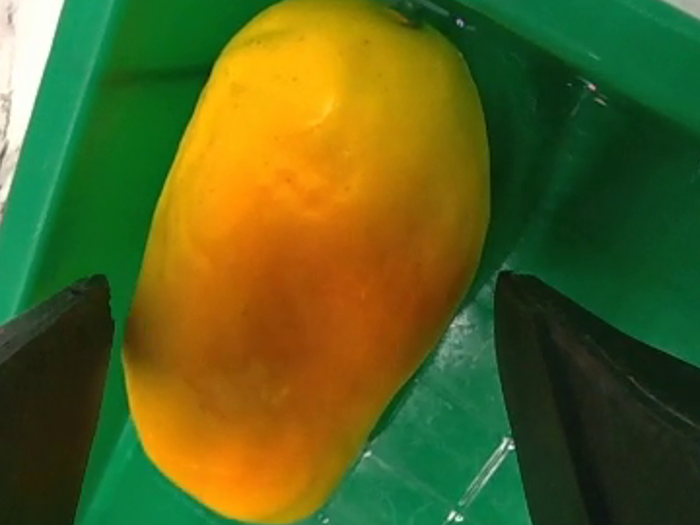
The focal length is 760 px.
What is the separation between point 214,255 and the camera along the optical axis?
0.416ft

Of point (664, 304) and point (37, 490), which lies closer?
point (37, 490)

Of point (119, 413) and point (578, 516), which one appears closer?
point (578, 516)

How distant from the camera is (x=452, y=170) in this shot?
0.125 metres

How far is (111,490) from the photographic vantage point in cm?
23.5

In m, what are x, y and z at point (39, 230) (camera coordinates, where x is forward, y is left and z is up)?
(0.137, 0.056, 0.006)

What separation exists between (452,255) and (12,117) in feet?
0.476

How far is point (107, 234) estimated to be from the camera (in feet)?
0.504

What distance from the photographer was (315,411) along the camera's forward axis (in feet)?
0.457

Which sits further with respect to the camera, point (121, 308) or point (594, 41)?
point (121, 308)

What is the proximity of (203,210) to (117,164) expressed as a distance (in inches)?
1.07

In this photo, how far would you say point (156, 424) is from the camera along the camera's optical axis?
0.151 metres

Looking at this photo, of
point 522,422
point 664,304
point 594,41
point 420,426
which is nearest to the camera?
point 594,41

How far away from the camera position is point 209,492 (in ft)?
0.508

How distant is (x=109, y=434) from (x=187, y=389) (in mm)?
91

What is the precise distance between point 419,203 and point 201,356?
0.047m

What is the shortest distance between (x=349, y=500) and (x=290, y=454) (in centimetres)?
6.3

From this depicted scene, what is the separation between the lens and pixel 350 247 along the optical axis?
12.2 centimetres

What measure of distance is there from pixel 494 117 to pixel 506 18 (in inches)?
2.53

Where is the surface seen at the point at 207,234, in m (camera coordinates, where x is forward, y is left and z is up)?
(0.126, 0.024, 0.005)

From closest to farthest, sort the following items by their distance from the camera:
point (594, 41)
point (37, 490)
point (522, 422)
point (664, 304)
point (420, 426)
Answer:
point (594, 41) < point (37, 490) < point (522, 422) < point (664, 304) < point (420, 426)

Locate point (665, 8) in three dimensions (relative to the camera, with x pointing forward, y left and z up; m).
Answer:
(0.088, -0.037, 0.030)

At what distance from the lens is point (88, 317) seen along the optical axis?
0.132 meters
